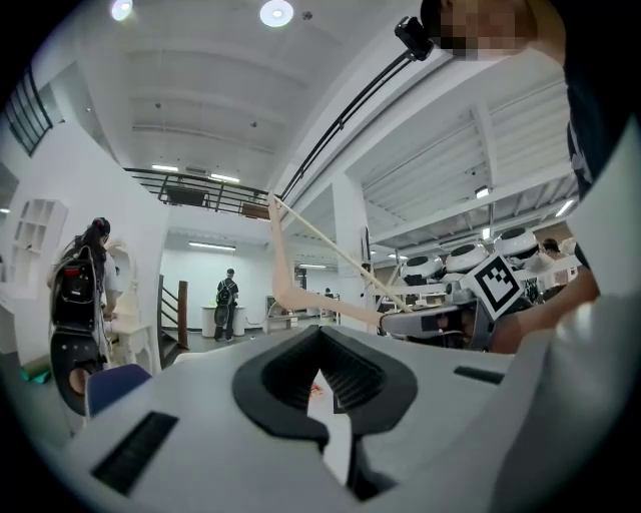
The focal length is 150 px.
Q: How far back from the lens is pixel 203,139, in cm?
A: ~360.1 centimetres.
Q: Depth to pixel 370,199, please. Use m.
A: ~2.444 metres.
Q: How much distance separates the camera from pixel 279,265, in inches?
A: ~10.9 inches.
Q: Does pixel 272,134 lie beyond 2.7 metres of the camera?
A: Yes.
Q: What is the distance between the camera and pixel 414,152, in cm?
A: ~141.8 centimetres.
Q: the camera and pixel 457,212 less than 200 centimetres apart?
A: Yes.
